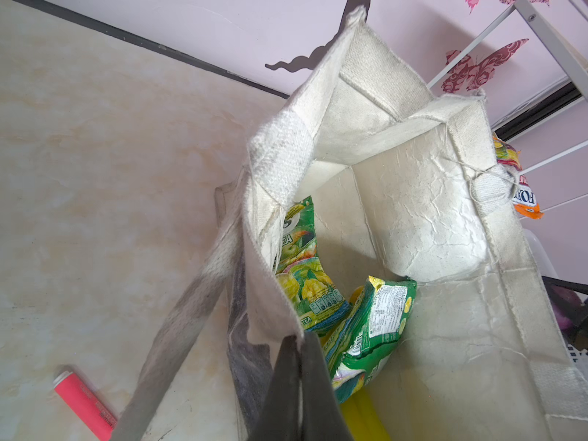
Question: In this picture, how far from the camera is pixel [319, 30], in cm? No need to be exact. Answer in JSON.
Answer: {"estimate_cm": 47}

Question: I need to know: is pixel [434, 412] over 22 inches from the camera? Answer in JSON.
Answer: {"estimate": false}

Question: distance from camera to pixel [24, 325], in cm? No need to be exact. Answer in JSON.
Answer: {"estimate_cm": 25}

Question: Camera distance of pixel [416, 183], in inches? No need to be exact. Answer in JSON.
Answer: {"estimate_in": 10}

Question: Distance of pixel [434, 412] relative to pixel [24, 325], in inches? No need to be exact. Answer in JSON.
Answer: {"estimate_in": 16}

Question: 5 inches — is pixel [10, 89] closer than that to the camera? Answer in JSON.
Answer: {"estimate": false}

